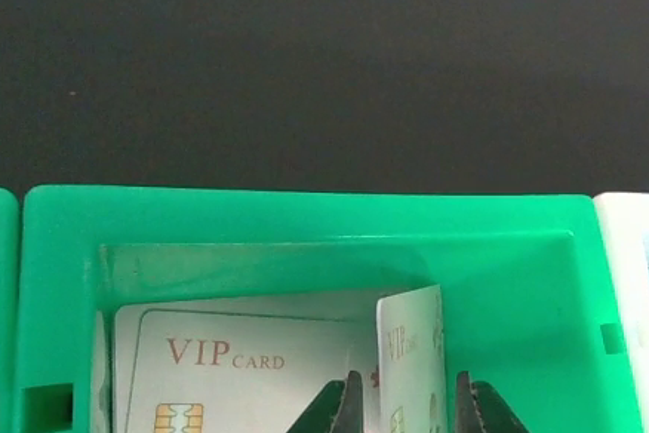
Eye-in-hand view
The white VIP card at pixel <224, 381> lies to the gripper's left.
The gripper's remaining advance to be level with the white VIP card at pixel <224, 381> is 45mm.
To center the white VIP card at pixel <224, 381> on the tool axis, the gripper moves 49mm left and 35mm down.
